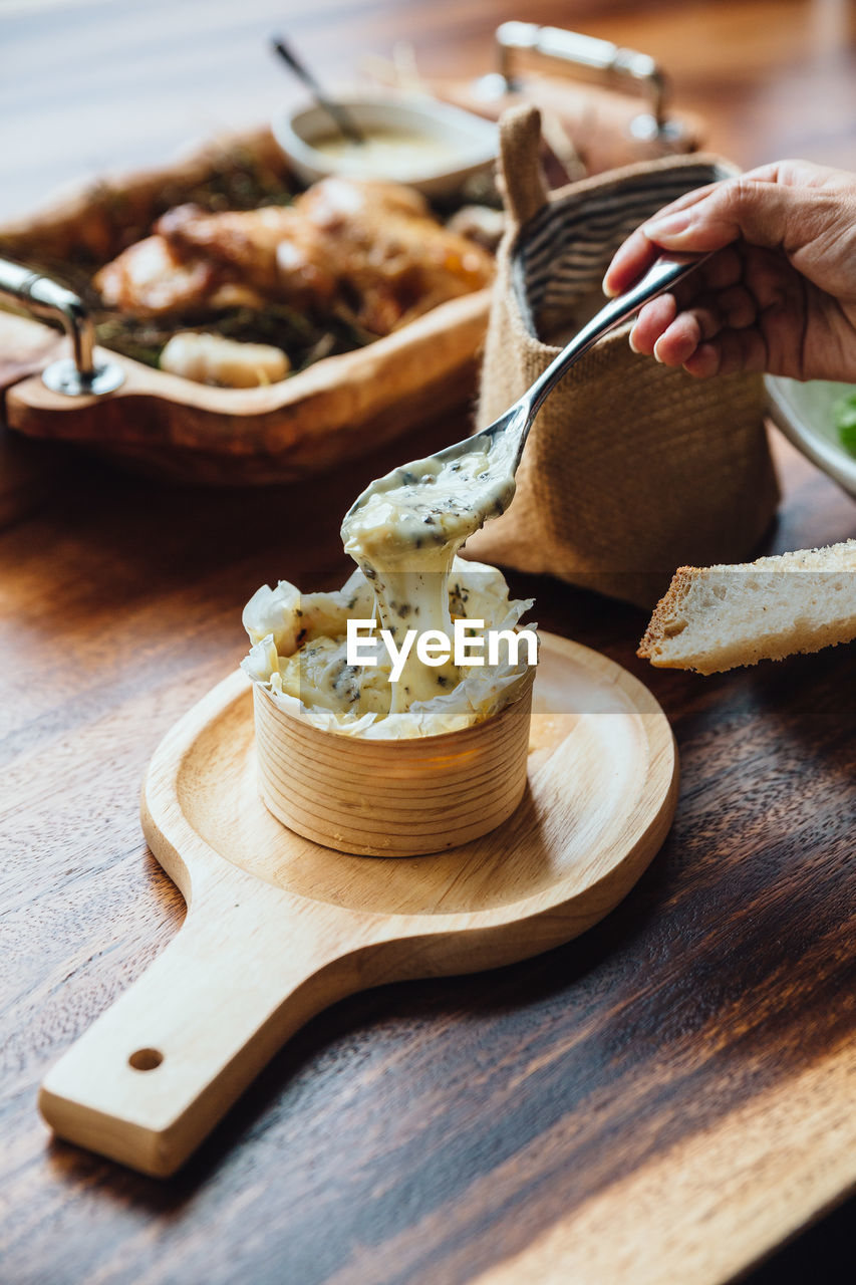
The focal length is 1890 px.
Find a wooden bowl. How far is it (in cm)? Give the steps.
Location: (392, 779)
Edges: (261, 781), (523, 776)
Size in the image = √((523 − 261)² + (781 − 776)²) = 262 px
Physical size ≈ 8.6 cm
Depth = focal length × physical size / size in the image = 1890 × 8.6 / 262 = 62.0 cm
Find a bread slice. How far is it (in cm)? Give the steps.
Location: (754, 609)
Edges: (640, 643), (854, 583)
Size in the image = √((854 − 640)² + (643 − 583)²) = 222 px
Physical size ≈ 7.8 cm
Depth = focal length × physical size / size in the image = 1890 × 7.8 / 222 = 66.4 cm
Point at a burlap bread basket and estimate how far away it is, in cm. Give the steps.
Location: (616, 404)
Edges: (535, 110), (654, 600)
Size in the image = √((654 − 535)² + (600 − 110)²) = 504 px
Physical size ≈ 19.7 cm
Depth = focal length × physical size / size in the image = 1890 × 19.7 / 504 = 73.9 cm
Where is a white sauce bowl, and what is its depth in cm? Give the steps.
Location: (392, 117)
Edges: (274, 136), (498, 146)
Size in the image = √((498 − 274)² + (146 − 136)²) = 224 px
Physical size ≈ 12.7 cm
Depth = focal length × physical size / size in the image = 1890 × 12.7 / 224 = 107.2 cm
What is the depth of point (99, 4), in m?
1.441
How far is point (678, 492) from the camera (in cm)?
73.8
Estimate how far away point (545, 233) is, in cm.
75.2
